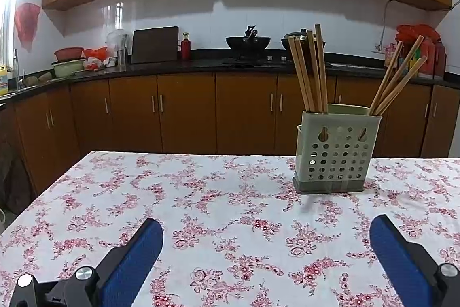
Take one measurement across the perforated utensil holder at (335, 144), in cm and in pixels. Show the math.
Physical size: about 15.5 cm
Edge pixels: (333, 192), (341, 105)
Apparent size = sqrt((341 - 333)^2 + (192 - 105)^2) = 87 px
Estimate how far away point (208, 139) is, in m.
1.602
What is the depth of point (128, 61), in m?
1.837
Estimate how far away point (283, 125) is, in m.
1.602
